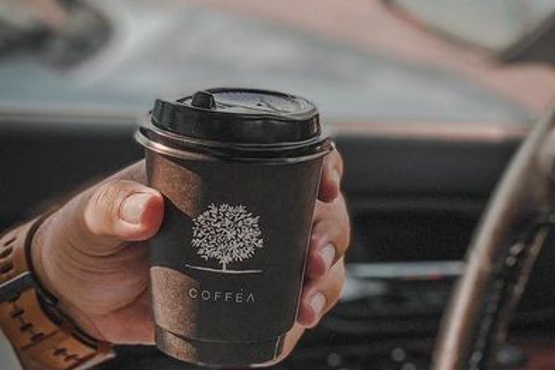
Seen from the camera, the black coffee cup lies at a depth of 82.5 centimetres.
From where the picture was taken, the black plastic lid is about 81.0 centimetres away.
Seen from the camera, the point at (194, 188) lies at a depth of 82.2 centimetres.
